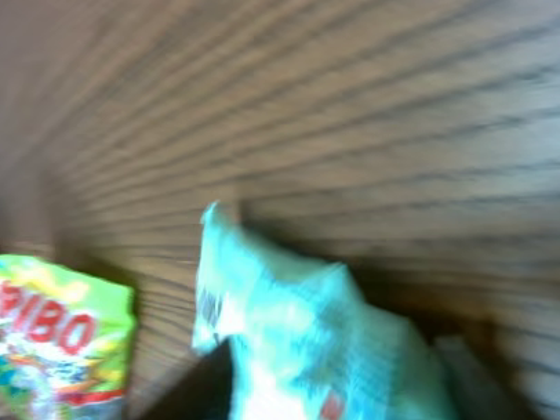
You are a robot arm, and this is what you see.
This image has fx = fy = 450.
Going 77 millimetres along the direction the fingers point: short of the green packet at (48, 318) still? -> Yes
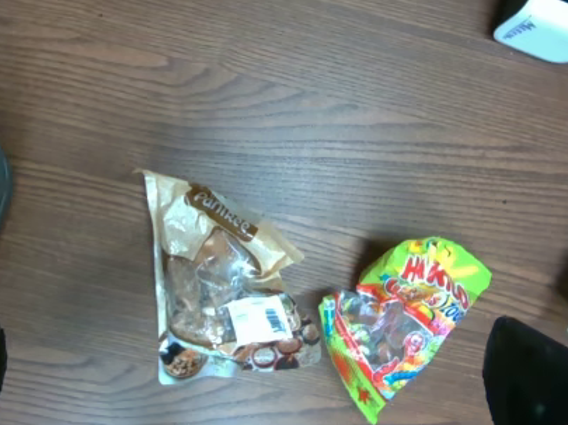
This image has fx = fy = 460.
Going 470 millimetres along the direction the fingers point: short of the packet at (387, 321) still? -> No
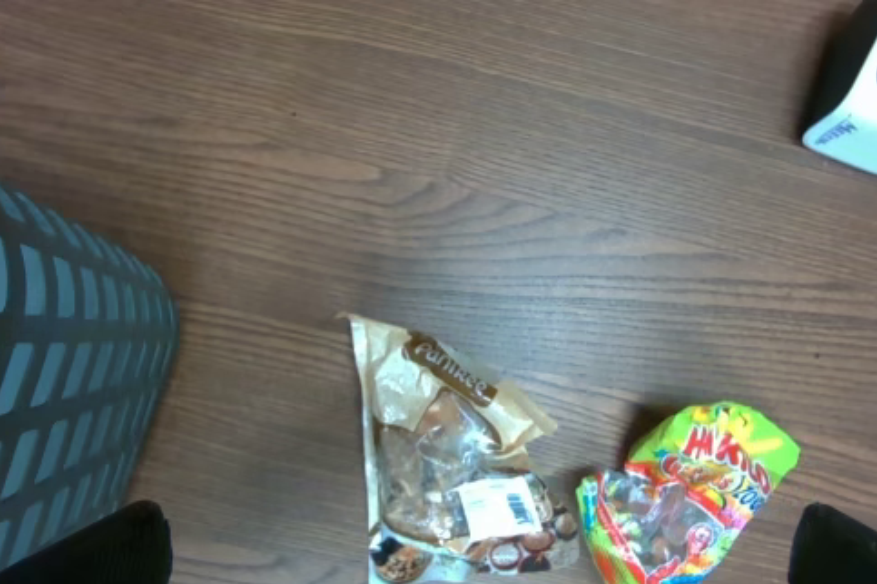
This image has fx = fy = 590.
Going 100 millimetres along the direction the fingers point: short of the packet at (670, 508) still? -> Yes
